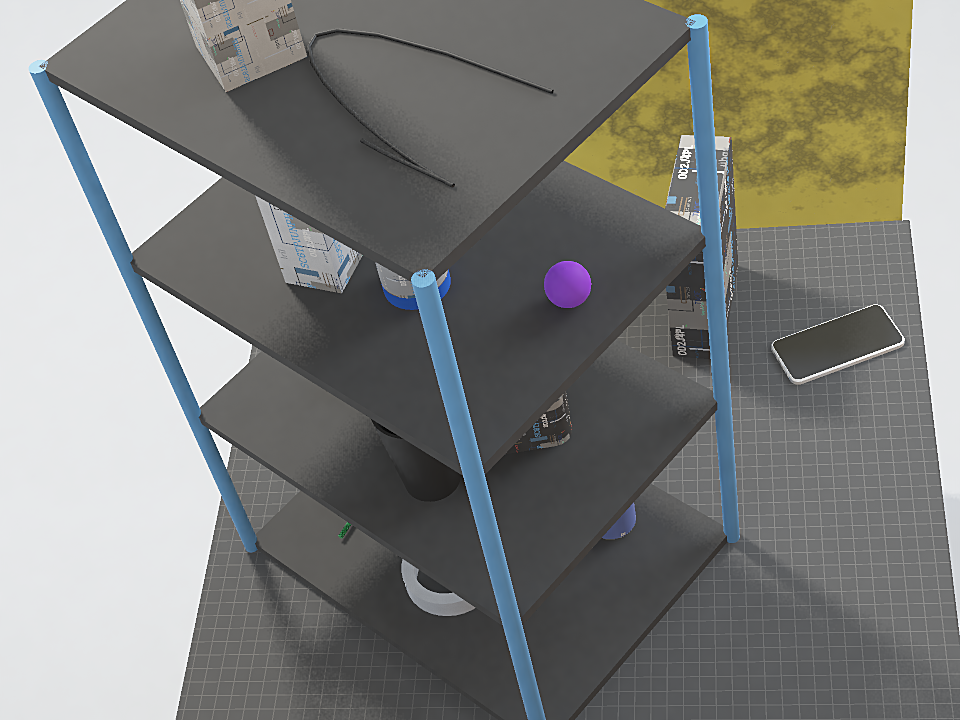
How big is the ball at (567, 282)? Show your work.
Real span ≈ 3.8 cm
Endpoints: (567, 261), (567, 307)
Span in the image = 307 - 261 = 46 px
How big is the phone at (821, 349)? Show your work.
Real span ≈ 14.0 cm
Endpoints: (781, 364), (893, 324)
Span in the image = sqrt((893 - 781)^2 + (364 - 324)^2) = 119 px
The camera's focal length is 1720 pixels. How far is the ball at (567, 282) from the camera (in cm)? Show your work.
Depth = focal length * real span / span in the image = 1720 * 3.8 / 46 = 142.1 cm
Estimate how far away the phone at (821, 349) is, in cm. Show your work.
Depth = focal length * real span / span in the image = 1720 * 14.0 / 119 = 202.4 cm
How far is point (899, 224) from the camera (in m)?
2.10
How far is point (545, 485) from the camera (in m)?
1.63
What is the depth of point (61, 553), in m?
3.00
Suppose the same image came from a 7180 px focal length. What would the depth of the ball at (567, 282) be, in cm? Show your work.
Depth = focal length * real span / span in the image = 7180 * 3.8 / 46 = 593.1 cm
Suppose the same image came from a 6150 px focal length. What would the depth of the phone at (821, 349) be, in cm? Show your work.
Depth = focal length * real span / span in the image = 6150 * 14.0 / 119 = 723.5 cm
